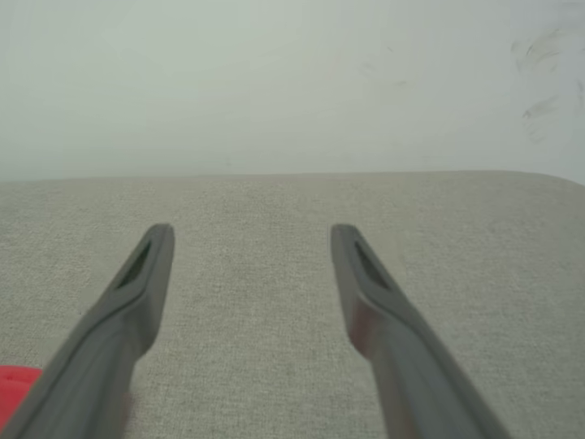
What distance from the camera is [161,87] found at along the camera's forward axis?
0.61m

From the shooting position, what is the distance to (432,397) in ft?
0.22

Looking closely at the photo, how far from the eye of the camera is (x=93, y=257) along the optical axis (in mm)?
358

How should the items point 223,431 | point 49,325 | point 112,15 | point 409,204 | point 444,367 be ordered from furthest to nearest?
1. point 112,15
2. point 409,204
3. point 49,325
4. point 223,431
5. point 444,367

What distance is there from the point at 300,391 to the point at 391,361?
0.20 m

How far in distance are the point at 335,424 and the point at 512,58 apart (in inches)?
22.07

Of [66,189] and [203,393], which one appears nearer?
[203,393]

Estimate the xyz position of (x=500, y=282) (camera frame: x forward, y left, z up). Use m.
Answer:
(0.334, -0.164, -0.050)

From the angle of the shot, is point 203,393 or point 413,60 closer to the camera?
point 203,393

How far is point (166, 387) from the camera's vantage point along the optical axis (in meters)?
0.25

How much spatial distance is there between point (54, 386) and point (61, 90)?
689mm

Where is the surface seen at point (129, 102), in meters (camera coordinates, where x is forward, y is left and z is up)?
(0.618, 0.265, 0.192)

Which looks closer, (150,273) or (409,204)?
(150,273)

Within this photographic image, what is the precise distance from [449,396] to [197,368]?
22.6 centimetres

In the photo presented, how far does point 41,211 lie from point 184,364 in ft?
0.98

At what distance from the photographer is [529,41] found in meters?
0.57

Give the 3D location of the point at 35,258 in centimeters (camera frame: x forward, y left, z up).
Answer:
(35.6, 24.7, -3.7)

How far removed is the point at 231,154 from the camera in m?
0.67

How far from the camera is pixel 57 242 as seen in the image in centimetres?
37.6

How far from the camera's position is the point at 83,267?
1.133ft

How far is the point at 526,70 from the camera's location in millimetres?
586

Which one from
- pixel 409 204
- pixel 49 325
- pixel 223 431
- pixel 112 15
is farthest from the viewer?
pixel 112 15

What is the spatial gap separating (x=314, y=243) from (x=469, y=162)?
0.40 meters
